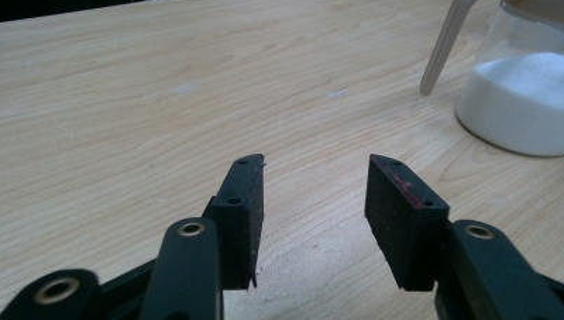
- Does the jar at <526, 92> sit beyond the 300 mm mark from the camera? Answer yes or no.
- No.
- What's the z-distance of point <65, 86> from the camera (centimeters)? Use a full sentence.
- The range from the camera to point <65, 86> is 26.2 cm.
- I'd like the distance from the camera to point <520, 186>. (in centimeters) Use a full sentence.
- Seen from the camera, point <520, 186> lies at a depth of 17.3 cm.
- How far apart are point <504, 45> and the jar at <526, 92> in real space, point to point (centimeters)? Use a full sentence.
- The real-world distance between point <504, 45> and the jar at <526, 92> is approximately 3.0 cm.
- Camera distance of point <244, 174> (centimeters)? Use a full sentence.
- Seen from the camera, point <244, 174> lies at a depth of 8.9 cm.
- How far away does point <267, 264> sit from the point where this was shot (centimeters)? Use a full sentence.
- In this image, the depth of point <267, 264> is roughly 14.0 cm.
